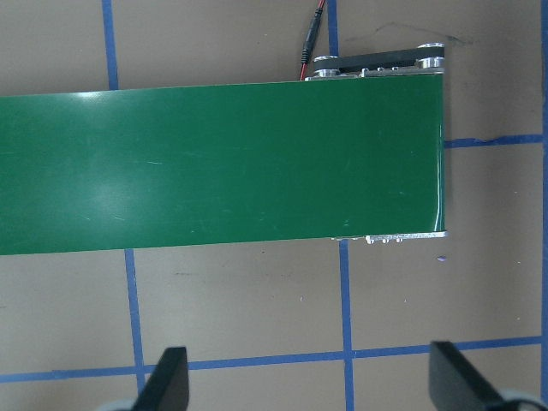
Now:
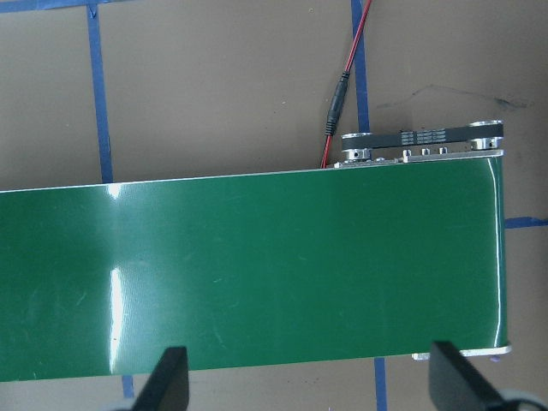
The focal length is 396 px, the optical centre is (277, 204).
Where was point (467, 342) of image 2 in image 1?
[412, 226]
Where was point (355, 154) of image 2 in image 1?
[324, 74]
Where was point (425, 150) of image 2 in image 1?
[380, 68]
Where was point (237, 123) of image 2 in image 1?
[226, 51]
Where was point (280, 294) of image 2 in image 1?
[258, 185]
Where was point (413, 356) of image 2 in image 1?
[367, 239]
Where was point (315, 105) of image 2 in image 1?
[293, 37]
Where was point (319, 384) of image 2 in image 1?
[293, 277]
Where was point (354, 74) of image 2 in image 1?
[327, 11]
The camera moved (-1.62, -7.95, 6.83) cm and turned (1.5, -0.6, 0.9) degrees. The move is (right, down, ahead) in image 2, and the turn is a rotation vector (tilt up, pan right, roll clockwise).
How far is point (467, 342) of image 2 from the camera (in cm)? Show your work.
Match in image 1: (412, 226)
Lens distortion: small
Corrected for the turn = (412, 226) rotated by (-1.5, 0.6, -0.9) degrees = (417, 234)
Parallax in y = 234 - 342 = -108 px
Pixels from centre = 234 - 204 = 30 px
Depth = (focal length * move down - pixels from centre * move ahead) / parallax = (396 * (-7.95) - 30 * 6.83) / (-108) = (-3148.2 - 204.9) / (-108) = -3353.1 / (-108) = 31.0 cm
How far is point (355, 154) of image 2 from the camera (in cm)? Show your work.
Match in image 1: (324, 74)
Lens distortion: small
Corrected for the turn = (324, 74) rotated by (-1.5, 0.6, -0.9) degrees = (326, 84)
Parallax in y = 84 - 154 = -70 px
Pixels from centre = 84 - 204 = -120 px
Depth = (focal length * move down - pixels from centre * move ahead) / parallax = (396 * (-7.95) - (-120) * 6.83) / (-70) = (-3148.2 - (-819.6)) / (-70) = -2328.6 / (-70) = 33.3 cm
